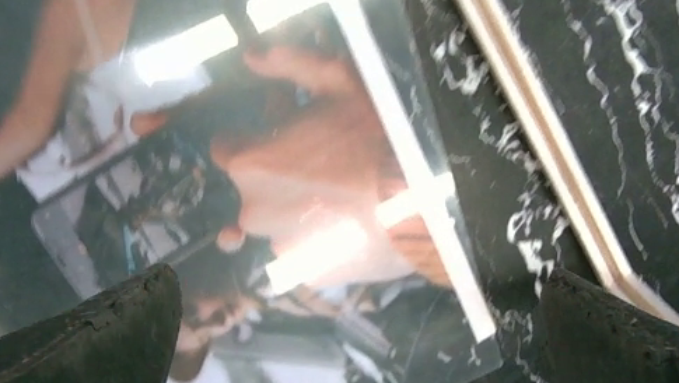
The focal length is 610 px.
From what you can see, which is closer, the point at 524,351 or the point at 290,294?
the point at 290,294

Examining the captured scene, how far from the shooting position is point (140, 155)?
0.349 metres

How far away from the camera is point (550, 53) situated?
16.31 inches

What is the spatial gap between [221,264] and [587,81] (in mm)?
282

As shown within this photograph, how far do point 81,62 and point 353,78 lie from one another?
0.154 metres

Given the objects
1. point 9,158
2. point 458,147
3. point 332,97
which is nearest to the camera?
point 9,158

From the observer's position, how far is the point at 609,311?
104 mm

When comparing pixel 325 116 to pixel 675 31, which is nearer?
pixel 325 116

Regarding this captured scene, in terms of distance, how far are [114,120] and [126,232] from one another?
0.064 meters

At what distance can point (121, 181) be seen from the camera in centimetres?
34.8

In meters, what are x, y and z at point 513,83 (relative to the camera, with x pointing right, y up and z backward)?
(0.118, 0.074, -0.408)

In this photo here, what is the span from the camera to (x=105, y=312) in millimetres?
108

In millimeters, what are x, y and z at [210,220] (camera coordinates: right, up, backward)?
(-76, -17, -364)

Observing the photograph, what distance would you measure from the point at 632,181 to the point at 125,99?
359mm

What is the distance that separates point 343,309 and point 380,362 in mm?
47

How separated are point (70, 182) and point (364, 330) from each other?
0.201 metres

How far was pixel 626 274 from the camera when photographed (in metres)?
0.443

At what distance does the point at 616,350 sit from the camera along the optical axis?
10.0 cm

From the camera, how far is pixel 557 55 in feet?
1.364

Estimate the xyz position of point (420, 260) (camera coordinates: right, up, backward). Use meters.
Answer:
(0.055, -0.047, -0.404)

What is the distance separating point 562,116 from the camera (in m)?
0.424

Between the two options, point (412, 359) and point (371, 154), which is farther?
point (412, 359)

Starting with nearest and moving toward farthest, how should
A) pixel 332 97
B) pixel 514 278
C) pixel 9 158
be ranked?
pixel 9 158
pixel 332 97
pixel 514 278
